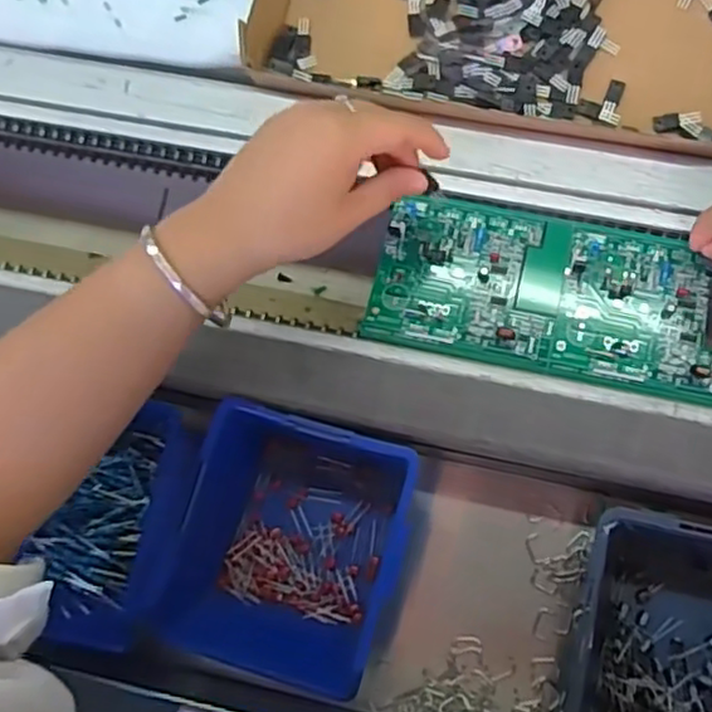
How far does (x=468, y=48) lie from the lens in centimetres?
45.2

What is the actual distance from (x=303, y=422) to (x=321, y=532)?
0.084m

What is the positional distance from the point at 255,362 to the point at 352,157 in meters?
0.142

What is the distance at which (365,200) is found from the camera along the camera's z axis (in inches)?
14.27

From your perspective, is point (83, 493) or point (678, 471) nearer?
point (678, 471)

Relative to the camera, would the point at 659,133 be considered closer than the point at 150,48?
Yes

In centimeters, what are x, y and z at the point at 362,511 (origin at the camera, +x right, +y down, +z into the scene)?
(0.7, 9.3, 45.5)

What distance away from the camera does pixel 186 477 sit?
424 mm

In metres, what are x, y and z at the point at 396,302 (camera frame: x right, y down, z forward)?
(0.026, -0.033, 0.432)

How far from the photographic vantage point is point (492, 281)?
424 millimetres

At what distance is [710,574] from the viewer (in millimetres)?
409

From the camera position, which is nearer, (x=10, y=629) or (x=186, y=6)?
(x=10, y=629)

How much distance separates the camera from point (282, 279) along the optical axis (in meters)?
0.565

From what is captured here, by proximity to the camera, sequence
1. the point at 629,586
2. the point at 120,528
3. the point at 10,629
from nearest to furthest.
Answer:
the point at 10,629, the point at 629,586, the point at 120,528

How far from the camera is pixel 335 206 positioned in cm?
35.2

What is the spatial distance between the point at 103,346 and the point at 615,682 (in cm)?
31.9

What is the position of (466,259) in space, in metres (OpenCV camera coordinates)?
(0.068, -0.059, 0.429)

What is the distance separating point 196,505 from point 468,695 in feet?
0.615

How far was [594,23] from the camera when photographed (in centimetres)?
43.7

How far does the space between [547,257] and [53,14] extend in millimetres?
378

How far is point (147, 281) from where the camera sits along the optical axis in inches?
14.00

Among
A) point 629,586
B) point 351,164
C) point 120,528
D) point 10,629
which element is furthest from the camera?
point 120,528

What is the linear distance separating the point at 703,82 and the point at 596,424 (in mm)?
233
